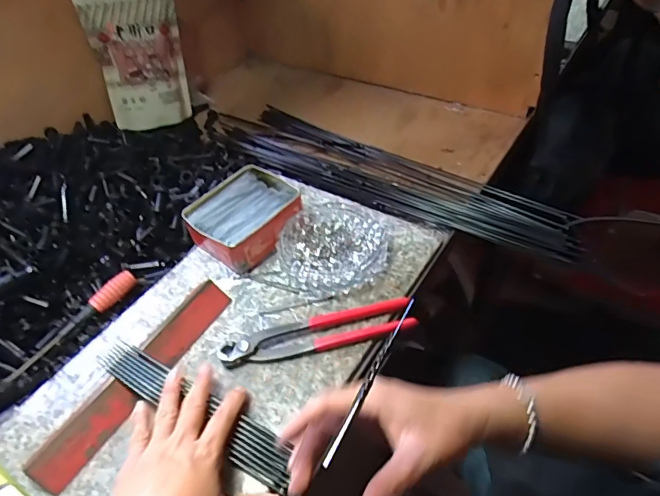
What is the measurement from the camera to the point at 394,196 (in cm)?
62.6

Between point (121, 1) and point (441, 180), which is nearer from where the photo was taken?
point (441, 180)

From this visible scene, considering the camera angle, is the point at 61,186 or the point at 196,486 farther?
the point at 61,186

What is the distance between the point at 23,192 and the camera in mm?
627

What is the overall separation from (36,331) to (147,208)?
19.7 cm

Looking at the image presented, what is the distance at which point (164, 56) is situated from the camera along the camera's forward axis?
2.513ft

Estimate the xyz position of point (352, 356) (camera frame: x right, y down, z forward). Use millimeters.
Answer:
(22, 109, 462)

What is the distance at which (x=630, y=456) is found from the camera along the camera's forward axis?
0.336m

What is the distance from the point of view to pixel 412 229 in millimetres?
570

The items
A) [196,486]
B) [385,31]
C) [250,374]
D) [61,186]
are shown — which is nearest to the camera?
[196,486]

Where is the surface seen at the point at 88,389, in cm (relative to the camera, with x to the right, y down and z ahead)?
(-24.3, 14.3, 46.4)

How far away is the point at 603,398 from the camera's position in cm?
34.4

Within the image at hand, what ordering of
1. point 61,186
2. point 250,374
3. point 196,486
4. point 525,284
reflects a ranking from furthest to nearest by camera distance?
point 525,284 → point 61,186 → point 250,374 → point 196,486

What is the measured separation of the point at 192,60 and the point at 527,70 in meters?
0.707

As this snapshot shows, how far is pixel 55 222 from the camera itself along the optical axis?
0.596 meters

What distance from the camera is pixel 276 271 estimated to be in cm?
54.3

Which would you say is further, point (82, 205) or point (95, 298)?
point (82, 205)

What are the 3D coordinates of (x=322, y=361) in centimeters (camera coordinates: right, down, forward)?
(-0.7, 11.4, 46.0)

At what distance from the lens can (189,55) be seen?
3.349 ft

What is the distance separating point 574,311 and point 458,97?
0.815 m

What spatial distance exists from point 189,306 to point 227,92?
2.081ft

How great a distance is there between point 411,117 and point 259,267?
1.449 ft

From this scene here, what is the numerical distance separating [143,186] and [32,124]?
0.759 feet
